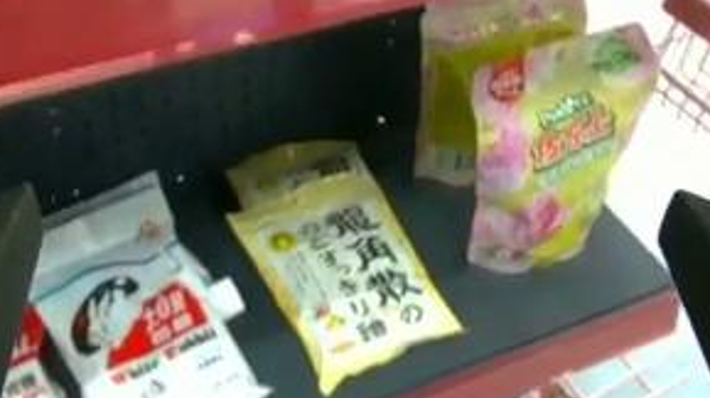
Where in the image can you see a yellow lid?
Yellow lid not visible
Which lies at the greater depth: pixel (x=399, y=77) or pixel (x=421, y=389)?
Pixel (x=399, y=77)
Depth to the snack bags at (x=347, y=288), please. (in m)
0.664 meters
